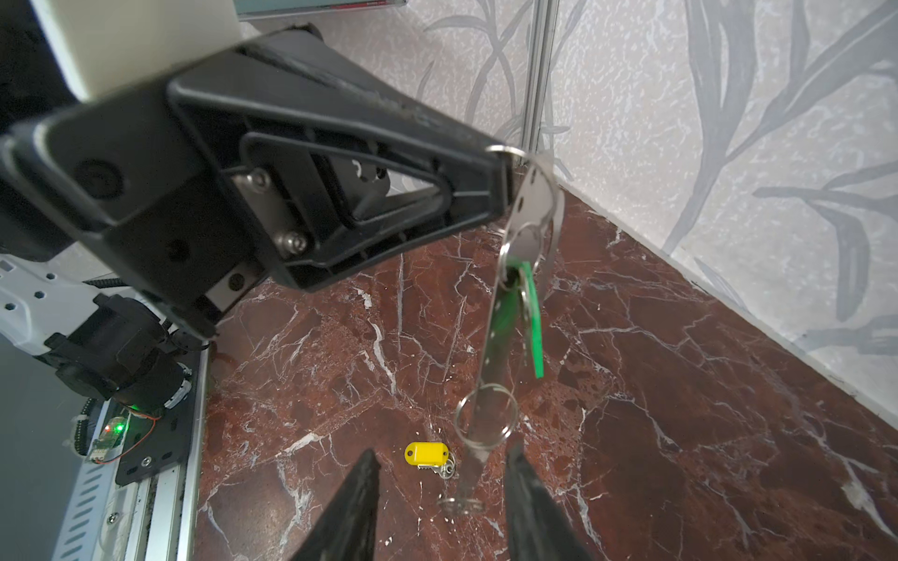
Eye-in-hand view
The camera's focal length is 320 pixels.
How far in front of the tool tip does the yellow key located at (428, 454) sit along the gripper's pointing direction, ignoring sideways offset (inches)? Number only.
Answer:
6.7
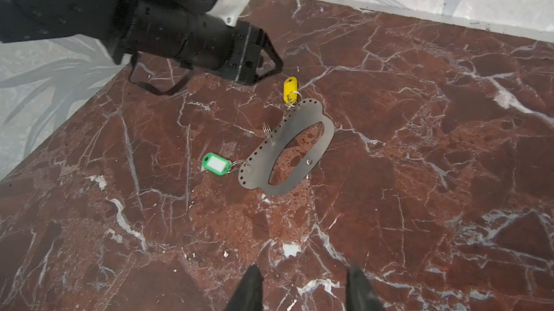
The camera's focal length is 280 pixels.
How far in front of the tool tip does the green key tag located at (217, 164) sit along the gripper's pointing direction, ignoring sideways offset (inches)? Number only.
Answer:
10.4
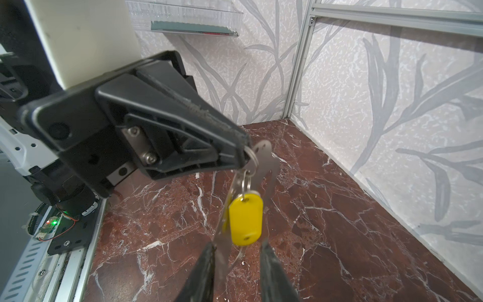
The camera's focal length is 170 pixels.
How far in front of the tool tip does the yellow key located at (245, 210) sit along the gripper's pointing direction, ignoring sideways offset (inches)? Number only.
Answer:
0.6
